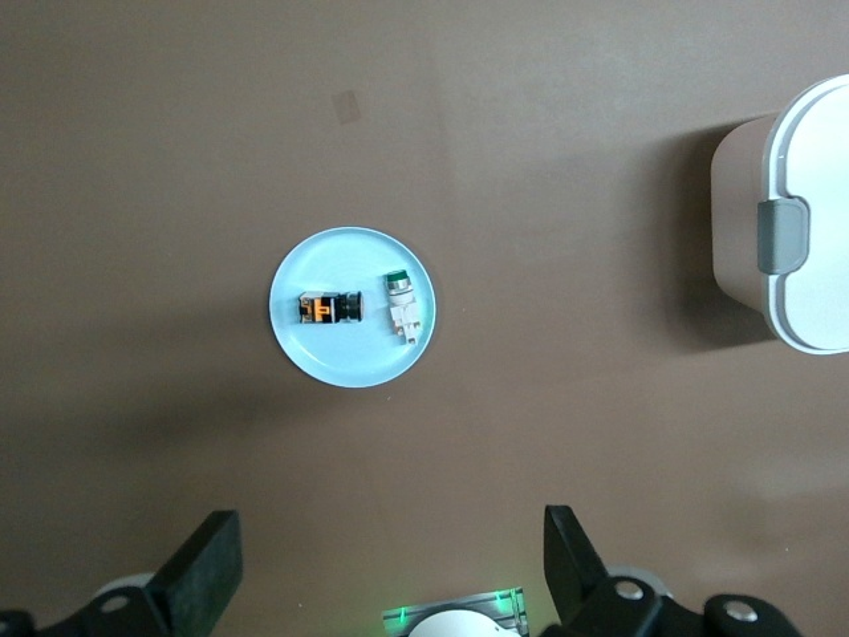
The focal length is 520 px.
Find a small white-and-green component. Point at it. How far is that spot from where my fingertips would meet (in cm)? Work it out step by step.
Where the fingertips would meet: pixel (396, 518), depth: about 16.4 cm
Small white-and-green component: pixel (405, 301), depth: about 56.1 cm
Forward = object depth - fingertip depth = 56.1 - 16.4 = 39.7 cm
Right of the fingertips: about -1.5 cm
Down from the fingertips: about -8.7 cm
Straight-line distance = sqrt(forward^2 + right^2 + down^2) = sqrt(39.7^2 + (-1.5)^2 + (-8.7)^2) = 40.7 cm
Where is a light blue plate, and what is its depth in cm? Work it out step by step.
Pixel: (348, 370)
Opposite edges: (268, 307), (435, 307)
Span in pixels = 435 - 268 = 167 px
True span: about 18.8 cm
Depth = focal length * true span / span in pixels = 520 * 18.8 / 167 = 58.5 cm
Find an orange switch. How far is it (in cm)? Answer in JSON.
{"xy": [329, 307], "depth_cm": 56.0}
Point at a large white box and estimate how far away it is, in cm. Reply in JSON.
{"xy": [808, 238], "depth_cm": 43.5}
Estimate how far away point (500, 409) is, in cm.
63.2
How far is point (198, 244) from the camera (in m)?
0.57
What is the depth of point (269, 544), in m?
0.67
